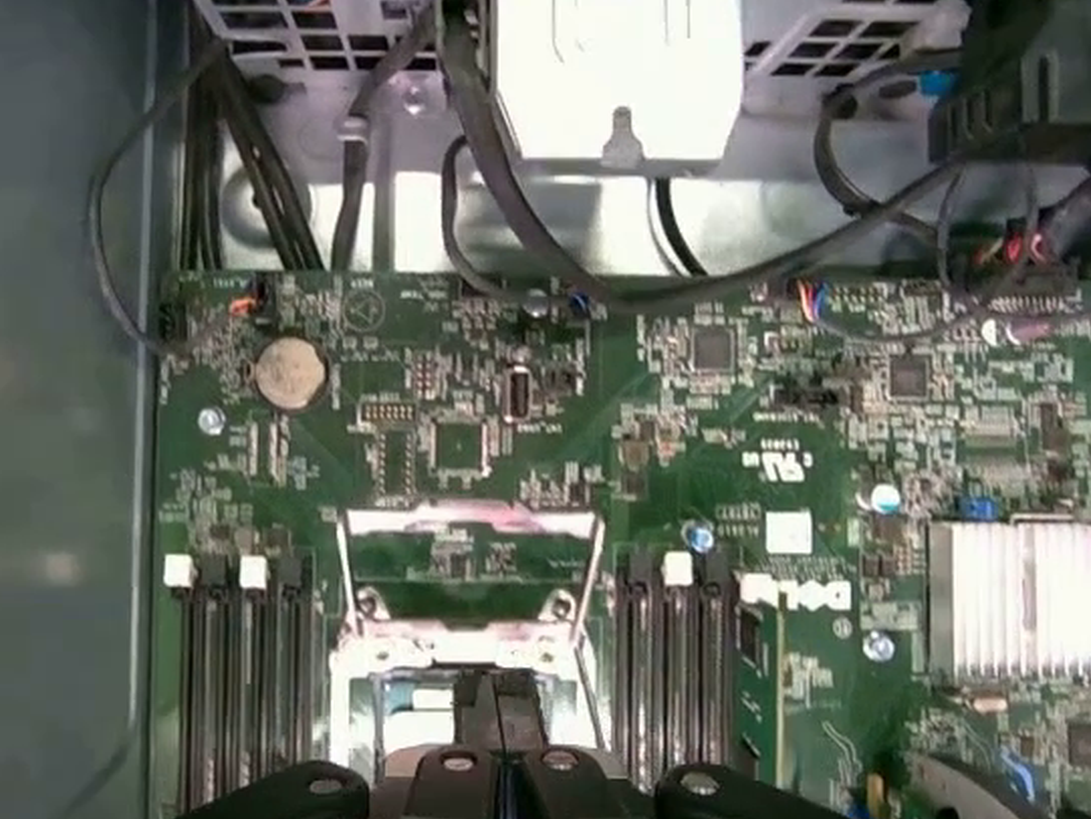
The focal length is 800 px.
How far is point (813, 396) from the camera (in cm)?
22.8
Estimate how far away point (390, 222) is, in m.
0.252
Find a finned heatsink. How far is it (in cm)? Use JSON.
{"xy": [1011, 581], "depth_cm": 22.1}
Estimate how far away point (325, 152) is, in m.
0.256
